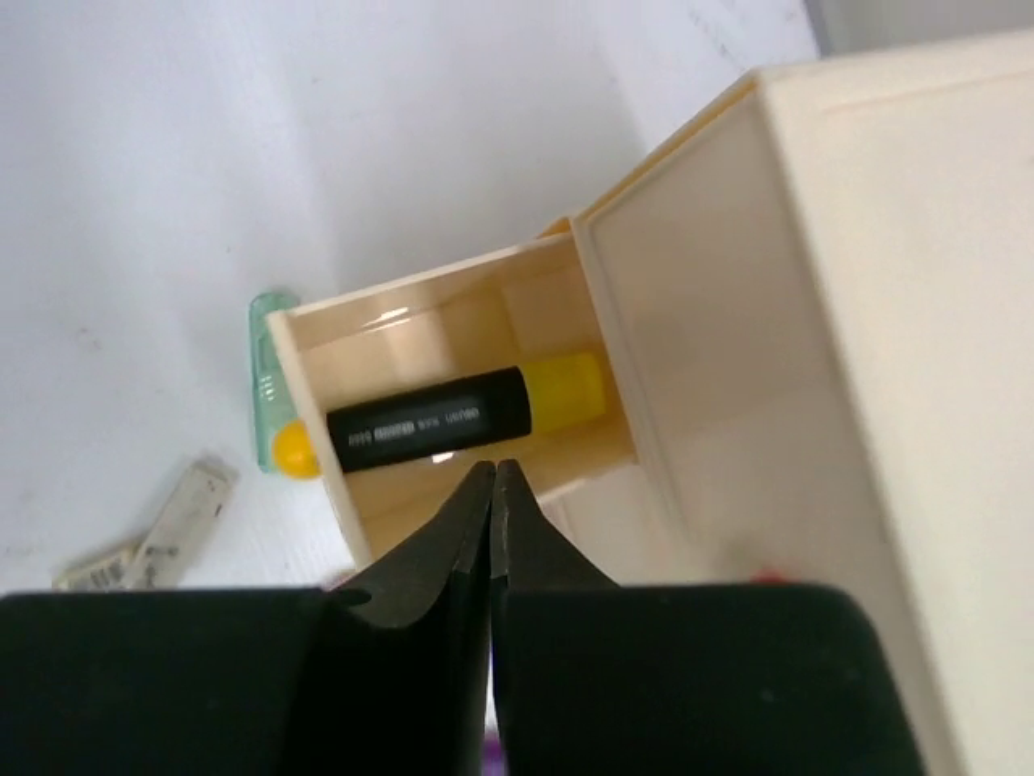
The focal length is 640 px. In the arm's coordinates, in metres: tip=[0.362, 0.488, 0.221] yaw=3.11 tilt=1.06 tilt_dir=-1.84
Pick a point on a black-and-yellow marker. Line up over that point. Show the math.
Black-and-yellow marker: at (445, 424)
Spot straight below the gripper: (404, 478)
Gap right in the image: about 0.011 m
Gap up in the image: about 0.019 m
Image right, in the arm's axes = (cos(yaw), sin(yaw)) = (cos(3.11), sin(3.11)) = (-1.000, 0.032)
Image up, in the arm's axes = (-sin(yaw), cos(yaw)) = (-0.032, -1.000)
Move = gap right * image right + gap up * image up = 0.011 * (-1.000, 0.032) + 0.019 * (-0.032, -1.000) = (-0.012, -0.019) m
Goal = tip + move = (0.362, 0.488) + (-0.012, -0.019) = (0.350, 0.469) m
Length of the move = sqrt((-0.012)^2 + (-0.019)^2) = 0.022 m
Lined up to begin with (within 0.02 m)? 0.022 >= 0.02, so no
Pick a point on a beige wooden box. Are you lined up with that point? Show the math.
Beige wooden box: at (840, 324)
Spot straight below the gripper: (404, 478)
Gap right in the image: about 0.046 m
Gap up in the image: about 0.026 m
Image right, in the arm's axes = (cos(yaw), sin(yaw)) = (cos(3.11), sin(3.11)) = (-1.000, 0.032)
Image up, in the arm's axes = (-sin(yaw), cos(yaw)) = (-0.032, -1.000)
Move = gap right * image right + gap up * image up = 0.046 * (-1.000, 0.032) + 0.026 * (-0.032, -1.000) = (-0.047, -0.025) m
Goal = tip + move = (0.362, 0.488) + (-0.047, -0.025) = (0.315, 0.463) m
Length of the move = sqrt((-0.047)^2 + (-0.025)^2) = 0.053 m
Lined up (within 0.02 m)? 0.053 >= 0.02, so no
